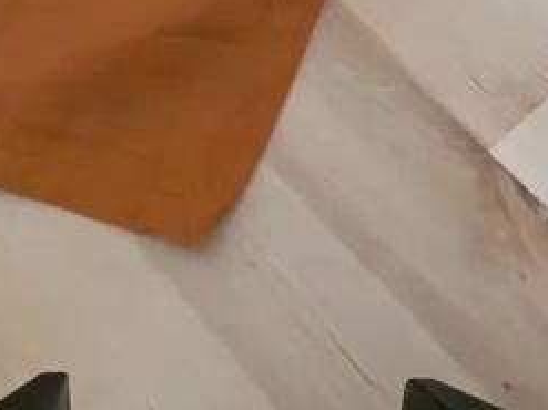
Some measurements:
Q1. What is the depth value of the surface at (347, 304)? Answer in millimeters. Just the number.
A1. 211

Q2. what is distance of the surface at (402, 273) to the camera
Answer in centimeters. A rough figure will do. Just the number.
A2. 21

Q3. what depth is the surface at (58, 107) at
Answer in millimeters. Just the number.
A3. 235

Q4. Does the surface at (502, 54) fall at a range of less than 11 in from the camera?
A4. Yes.

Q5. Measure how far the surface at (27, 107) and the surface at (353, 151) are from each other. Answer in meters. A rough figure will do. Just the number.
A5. 0.11

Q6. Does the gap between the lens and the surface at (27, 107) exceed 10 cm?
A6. Yes.

